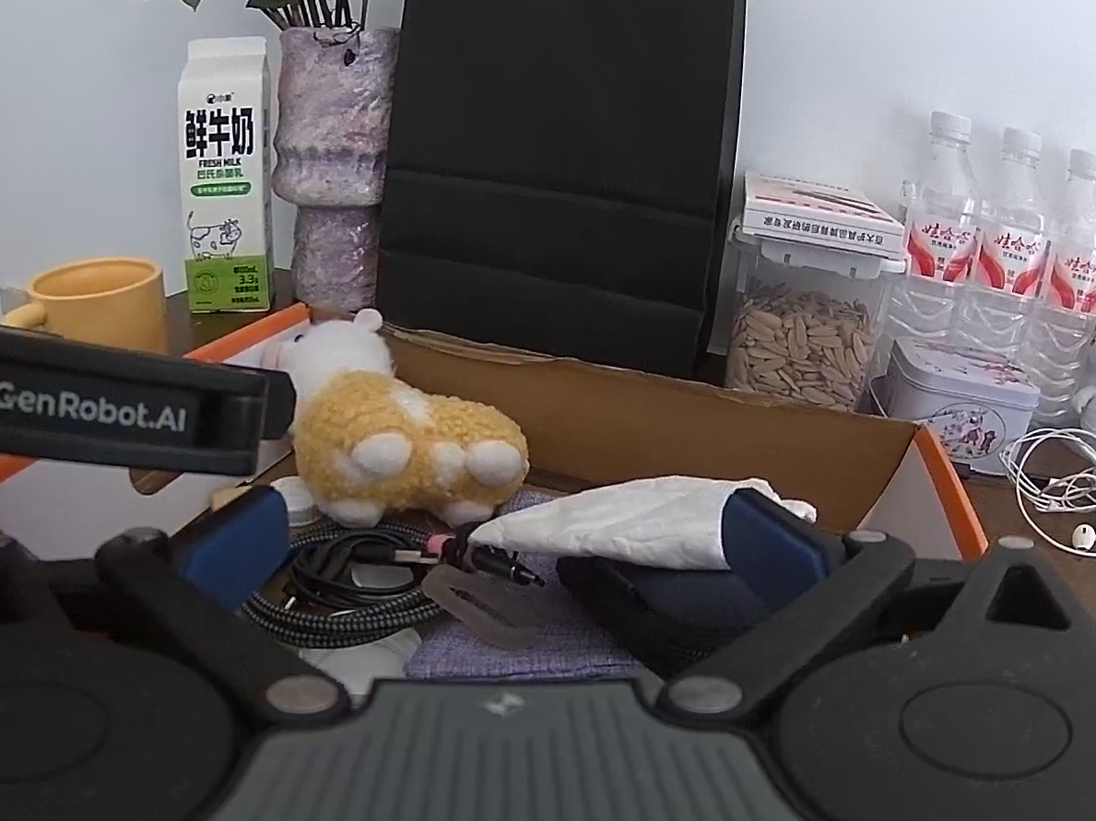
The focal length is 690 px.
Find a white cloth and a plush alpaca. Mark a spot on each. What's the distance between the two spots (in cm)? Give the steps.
White cloth: pixel (656, 521), depth ≈ 19.4 cm
Plush alpaca: pixel (380, 446), depth ≈ 26.0 cm
Difference across the image ≈ 9.4 cm
Depth difference = 26.0 - 19.4 = 6.6 cm
Straight-line distance = sqrt(difference across the image^2 + depth difference^2) = sqrt(9.4^2 + 6.6^2) = 11.5 cm
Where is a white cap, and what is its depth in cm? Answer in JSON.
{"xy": [948, 125], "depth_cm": 40.8}
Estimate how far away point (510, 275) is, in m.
0.49
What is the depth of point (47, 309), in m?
0.34
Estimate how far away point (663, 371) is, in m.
0.46
